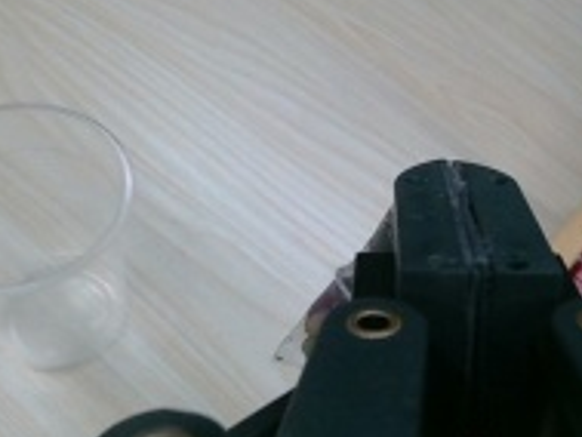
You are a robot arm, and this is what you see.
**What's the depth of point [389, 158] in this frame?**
0.358m

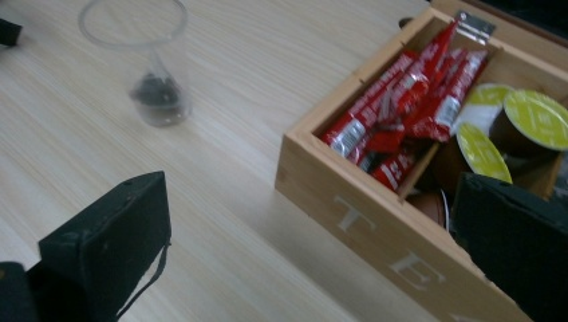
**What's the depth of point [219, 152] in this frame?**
0.258m

